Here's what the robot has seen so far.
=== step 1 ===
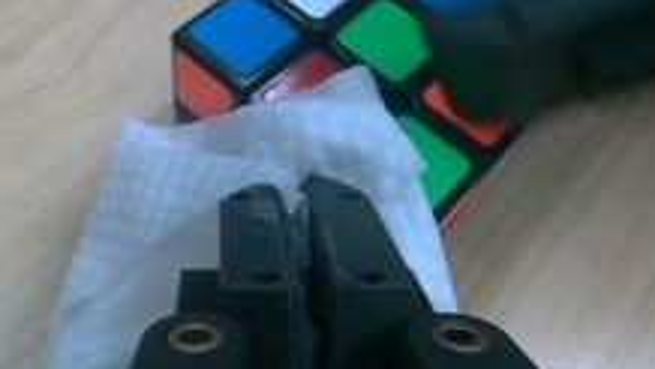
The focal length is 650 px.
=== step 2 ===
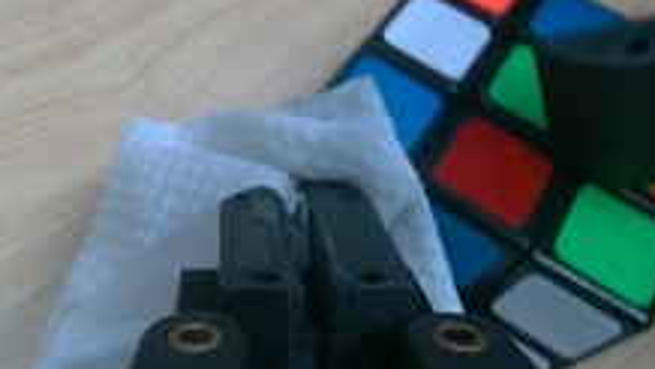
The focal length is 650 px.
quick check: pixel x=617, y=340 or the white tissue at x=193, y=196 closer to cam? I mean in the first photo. The white tissue at x=193, y=196.
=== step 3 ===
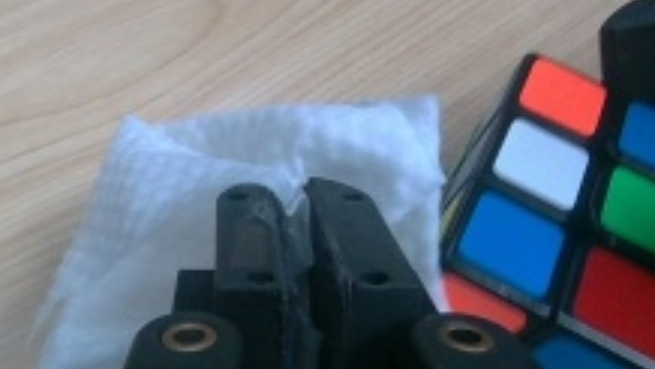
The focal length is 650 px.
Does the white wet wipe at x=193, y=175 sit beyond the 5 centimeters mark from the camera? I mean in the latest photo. Yes.
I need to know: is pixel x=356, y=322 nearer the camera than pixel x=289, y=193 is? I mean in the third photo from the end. Yes.
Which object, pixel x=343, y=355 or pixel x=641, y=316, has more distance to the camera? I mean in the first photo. Pixel x=641, y=316.
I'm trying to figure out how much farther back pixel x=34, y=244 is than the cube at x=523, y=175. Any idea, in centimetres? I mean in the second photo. 3.4 centimeters.
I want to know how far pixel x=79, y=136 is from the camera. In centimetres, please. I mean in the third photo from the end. 16.3 centimeters.
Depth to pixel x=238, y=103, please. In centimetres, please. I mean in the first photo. 12.6 centimeters.
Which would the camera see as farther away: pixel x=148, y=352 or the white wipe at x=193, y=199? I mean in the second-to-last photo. The white wipe at x=193, y=199.
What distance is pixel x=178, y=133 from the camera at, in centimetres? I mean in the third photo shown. 10.3 centimeters.
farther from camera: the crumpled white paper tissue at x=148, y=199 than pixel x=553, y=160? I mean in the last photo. No.
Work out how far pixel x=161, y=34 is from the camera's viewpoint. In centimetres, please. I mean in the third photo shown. 19.1 centimeters.
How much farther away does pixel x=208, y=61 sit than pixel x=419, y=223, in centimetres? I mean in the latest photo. 9.0 centimeters.
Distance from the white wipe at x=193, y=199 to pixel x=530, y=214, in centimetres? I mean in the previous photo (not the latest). 4.8 centimeters.
